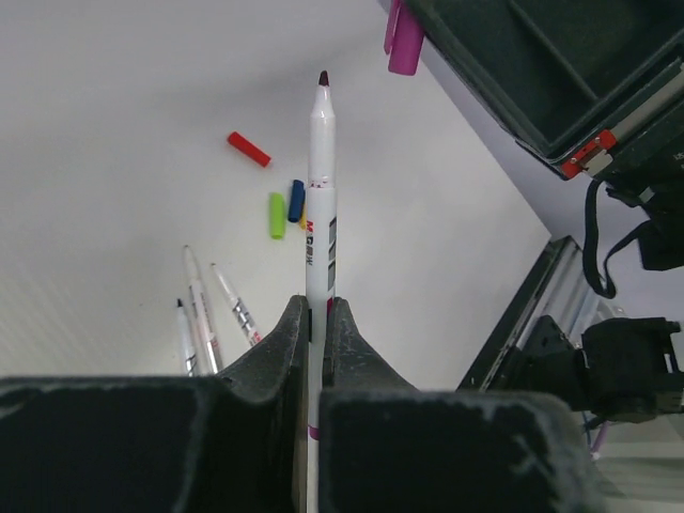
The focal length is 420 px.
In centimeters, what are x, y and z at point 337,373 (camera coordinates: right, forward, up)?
(-0.1, 8.2, -2.2)

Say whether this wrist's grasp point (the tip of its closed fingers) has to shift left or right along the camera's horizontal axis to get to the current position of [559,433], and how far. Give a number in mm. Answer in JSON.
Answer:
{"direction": "right", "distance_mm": 16}

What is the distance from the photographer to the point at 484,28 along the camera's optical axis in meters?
0.14

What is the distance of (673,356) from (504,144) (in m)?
0.40

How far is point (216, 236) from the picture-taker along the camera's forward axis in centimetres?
33.9

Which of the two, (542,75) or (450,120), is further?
(450,120)

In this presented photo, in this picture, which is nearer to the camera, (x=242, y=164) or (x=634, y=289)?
(x=242, y=164)

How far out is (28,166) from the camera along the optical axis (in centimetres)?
28.3

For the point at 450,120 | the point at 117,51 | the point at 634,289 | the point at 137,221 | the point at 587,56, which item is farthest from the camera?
the point at 634,289

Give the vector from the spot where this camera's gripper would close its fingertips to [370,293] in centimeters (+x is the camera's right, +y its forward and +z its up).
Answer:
(2.7, 25.3, -1.4)

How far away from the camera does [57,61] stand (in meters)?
0.32

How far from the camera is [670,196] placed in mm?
180

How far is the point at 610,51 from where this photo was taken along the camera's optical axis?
14.4 cm

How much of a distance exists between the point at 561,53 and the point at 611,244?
1.975 feet

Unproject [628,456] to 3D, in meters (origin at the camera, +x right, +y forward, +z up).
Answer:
(0.517, 0.742, -0.354)

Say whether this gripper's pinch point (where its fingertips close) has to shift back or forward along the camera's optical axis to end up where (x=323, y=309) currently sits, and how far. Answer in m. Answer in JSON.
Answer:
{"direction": "back", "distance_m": 0.019}

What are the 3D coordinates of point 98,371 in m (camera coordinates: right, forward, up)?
(-0.152, 0.260, -0.070)

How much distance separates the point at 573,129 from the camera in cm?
15.0

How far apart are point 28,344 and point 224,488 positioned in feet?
0.89

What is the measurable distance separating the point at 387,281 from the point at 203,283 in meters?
0.18

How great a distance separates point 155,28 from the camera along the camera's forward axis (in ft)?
1.26

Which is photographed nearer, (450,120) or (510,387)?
(510,387)

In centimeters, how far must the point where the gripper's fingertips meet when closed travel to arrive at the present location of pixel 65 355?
20.4

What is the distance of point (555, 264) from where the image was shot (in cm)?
61.0

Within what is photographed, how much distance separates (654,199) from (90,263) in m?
0.33

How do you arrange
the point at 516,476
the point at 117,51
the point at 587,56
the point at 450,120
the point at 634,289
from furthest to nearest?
the point at 634,289 → the point at 450,120 → the point at 117,51 → the point at 587,56 → the point at 516,476

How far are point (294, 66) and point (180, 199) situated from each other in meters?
0.23
